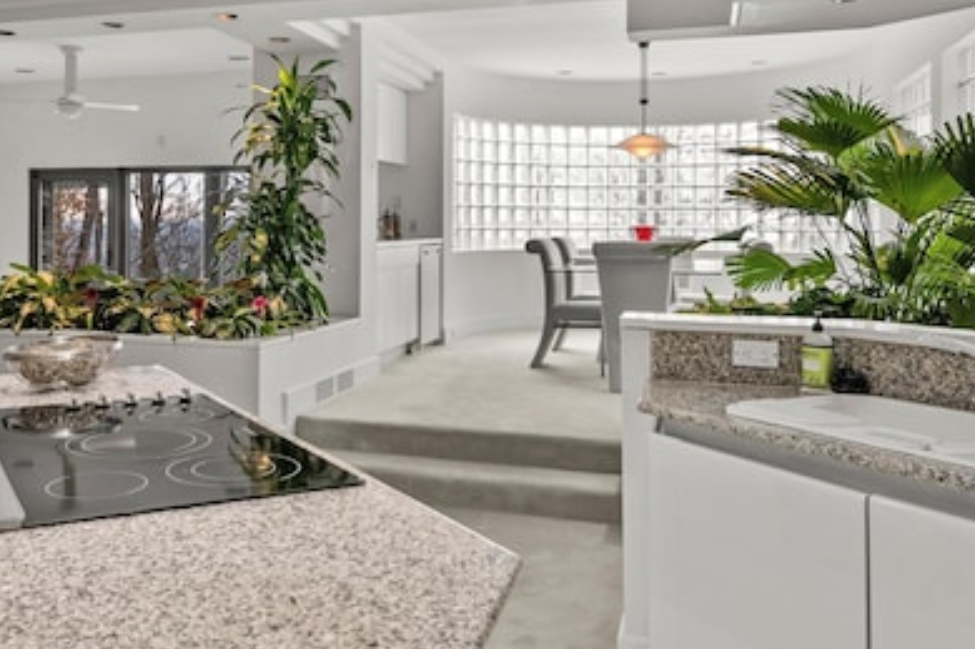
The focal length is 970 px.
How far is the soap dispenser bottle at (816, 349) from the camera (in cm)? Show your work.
Edge pixels: (816, 317), (816, 391)
Actual size ≈ 19.3 cm
Size in pixels = 391 - 317 = 74 px
Distance from the camera = focal length × actual size / size in pixels = 970 × 19.3 / 74 = 253.0 cm
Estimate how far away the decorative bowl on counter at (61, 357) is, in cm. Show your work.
Edge pixels: (2, 356), (120, 348)
Actual size ≈ 26.1 cm
Size in pixels = √((120 - 2)² + (356 - 348)²) = 118 px
Distance from the camera = focal length × actual size / size in pixels = 970 × 26.1 / 118 = 214.6 cm
